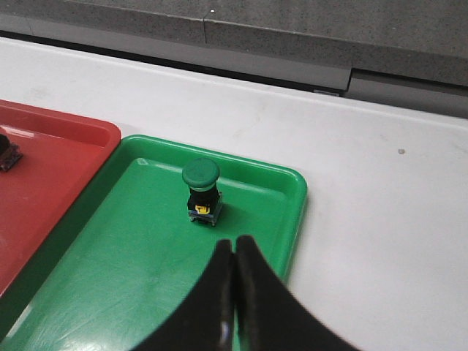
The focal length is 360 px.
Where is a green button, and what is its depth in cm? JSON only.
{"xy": [200, 173], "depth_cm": 35.9}
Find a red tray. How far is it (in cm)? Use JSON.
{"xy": [63, 146], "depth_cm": 49.8}
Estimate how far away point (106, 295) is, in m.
0.355
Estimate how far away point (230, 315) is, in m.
0.074
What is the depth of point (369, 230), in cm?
40.2
